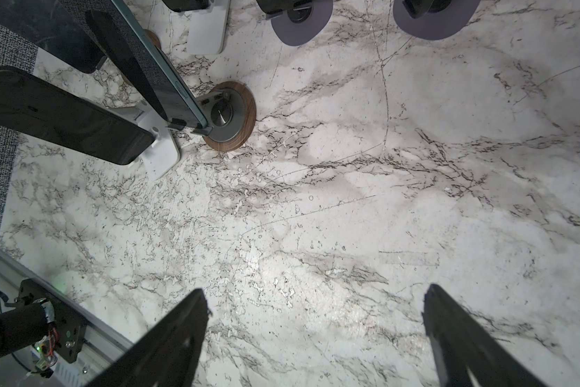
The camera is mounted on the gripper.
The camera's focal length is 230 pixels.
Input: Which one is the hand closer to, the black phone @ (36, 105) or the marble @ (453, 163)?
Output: The marble
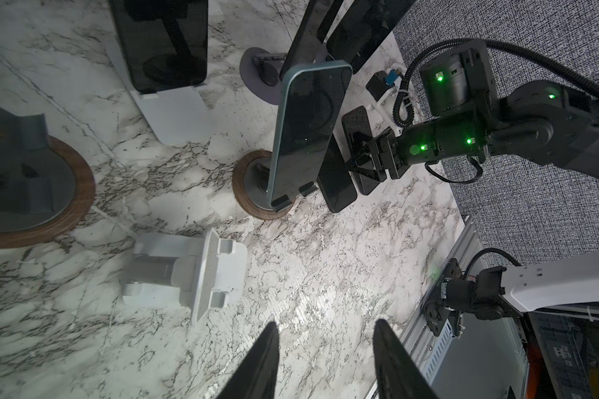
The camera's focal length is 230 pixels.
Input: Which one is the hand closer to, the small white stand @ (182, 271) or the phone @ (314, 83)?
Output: The small white stand
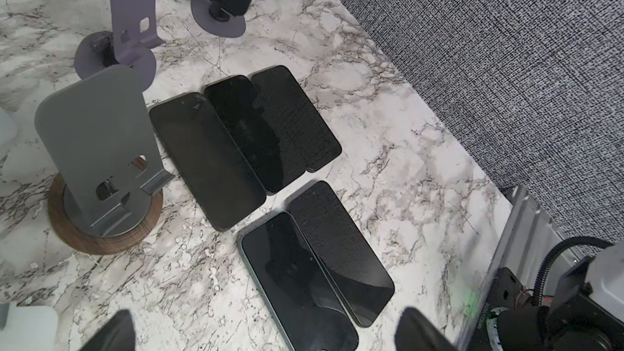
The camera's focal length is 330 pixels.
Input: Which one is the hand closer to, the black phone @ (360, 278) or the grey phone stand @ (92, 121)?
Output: The grey phone stand
